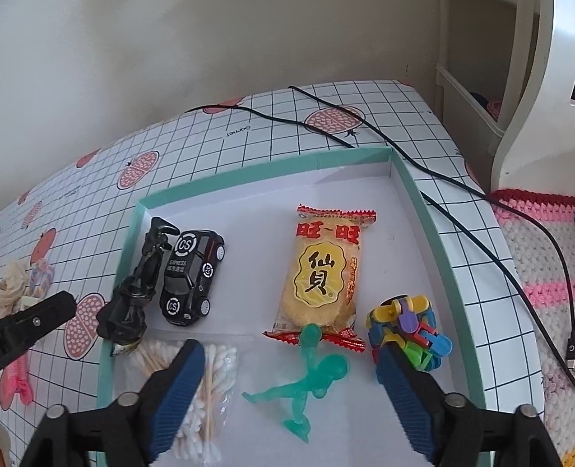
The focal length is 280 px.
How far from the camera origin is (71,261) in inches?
10.25

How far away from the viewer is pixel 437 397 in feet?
0.209

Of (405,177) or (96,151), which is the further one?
(96,151)

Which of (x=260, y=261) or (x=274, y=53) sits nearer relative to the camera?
(x=260, y=261)

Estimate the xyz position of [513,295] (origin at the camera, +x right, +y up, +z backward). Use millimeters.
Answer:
(162, -38, -146)

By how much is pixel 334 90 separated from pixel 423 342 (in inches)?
13.31

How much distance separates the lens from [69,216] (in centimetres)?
32.1

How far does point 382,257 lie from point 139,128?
531mm

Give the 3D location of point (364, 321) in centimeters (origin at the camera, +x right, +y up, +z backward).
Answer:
(4.8, -5.3, -16.0)

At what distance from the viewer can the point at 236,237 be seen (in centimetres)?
21.8

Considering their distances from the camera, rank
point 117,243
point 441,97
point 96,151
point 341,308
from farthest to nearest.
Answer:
point 96,151 > point 441,97 > point 117,243 > point 341,308

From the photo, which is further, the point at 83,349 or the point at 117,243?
the point at 117,243

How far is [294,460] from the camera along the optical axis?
0.384ft

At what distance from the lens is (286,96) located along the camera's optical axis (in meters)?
0.351

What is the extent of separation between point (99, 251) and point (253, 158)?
19.6 cm

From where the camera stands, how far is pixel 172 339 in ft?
0.577

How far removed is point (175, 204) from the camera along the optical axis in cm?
24.2

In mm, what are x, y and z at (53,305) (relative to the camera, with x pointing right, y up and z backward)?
(-143, -38, -120)

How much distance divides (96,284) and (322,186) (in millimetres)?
237

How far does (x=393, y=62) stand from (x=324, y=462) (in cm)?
52.2

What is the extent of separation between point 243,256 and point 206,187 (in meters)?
0.074

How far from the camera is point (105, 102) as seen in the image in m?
0.424

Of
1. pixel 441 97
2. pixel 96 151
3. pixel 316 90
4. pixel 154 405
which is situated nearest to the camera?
pixel 154 405
